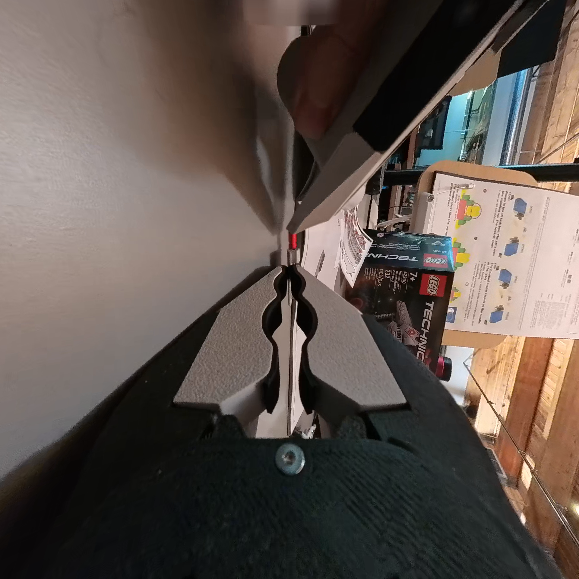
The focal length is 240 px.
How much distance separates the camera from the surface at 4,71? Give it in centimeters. The depth of the surface at 4,71 is 4 centimeters.
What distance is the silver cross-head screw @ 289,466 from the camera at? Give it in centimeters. From the lens, the silver cross-head screw @ 289,466 is about 5 centimeters away.
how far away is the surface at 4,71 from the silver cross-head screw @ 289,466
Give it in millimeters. Measured in 3D, the distance from the silver cross-head screw @ 289,466 to the surface at 4,71 is 93 millimeters.
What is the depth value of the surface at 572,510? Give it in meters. From the viewpoint of this photo, the surface at 572,510 is 3.24 meters away.
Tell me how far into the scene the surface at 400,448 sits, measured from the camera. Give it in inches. The camera is separated from the surface at 400,448 by 2 inches.
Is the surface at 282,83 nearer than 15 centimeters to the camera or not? Yes
